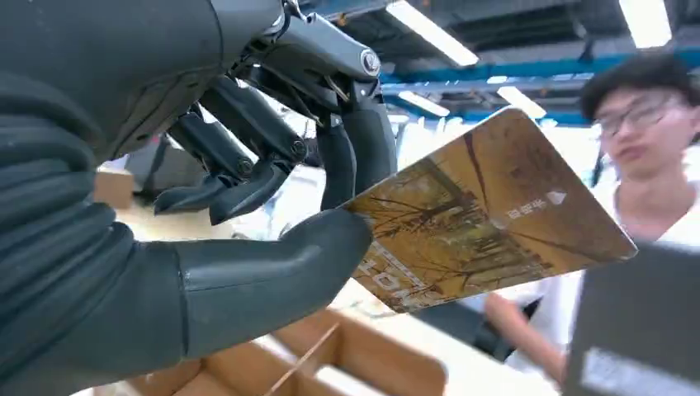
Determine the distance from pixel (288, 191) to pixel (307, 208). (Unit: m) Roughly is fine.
Roughly 0.10m.
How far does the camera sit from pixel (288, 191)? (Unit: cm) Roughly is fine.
Roughly 90cm.
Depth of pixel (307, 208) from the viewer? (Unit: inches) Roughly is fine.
Roughly 33in.
